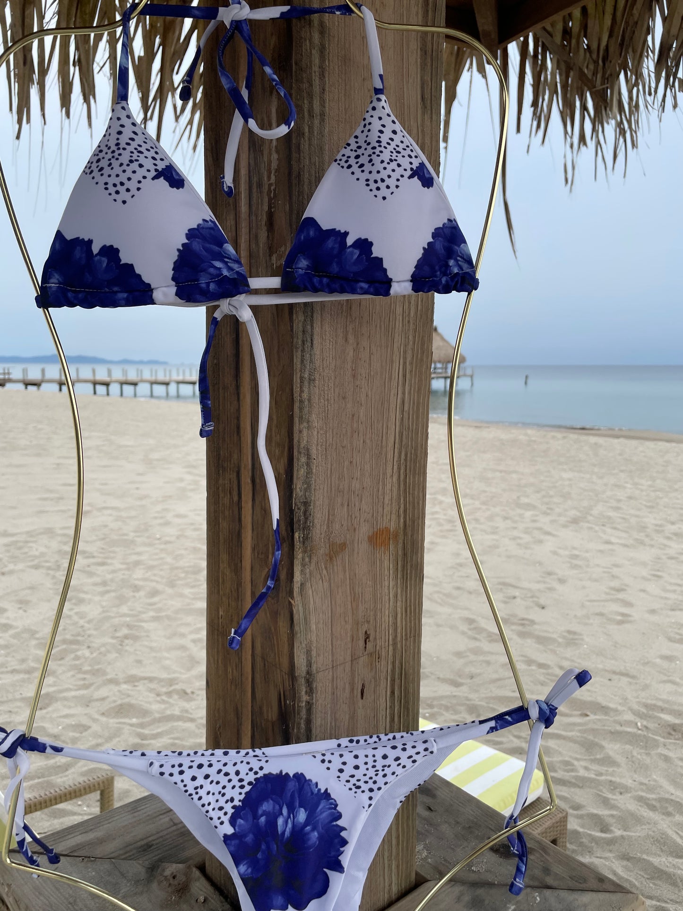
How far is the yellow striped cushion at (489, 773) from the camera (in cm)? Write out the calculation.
Edges: (453, 751), (533, 800)
True size ≈ 27.3 cm
Size in pixels = √((533 - 453)² + (800 - 751)²) = 94 px
Focal length ≈ 650 px
Depth = focal length × true size / size in pixels = 650 × 27.3 / 94 = 188.8 cm
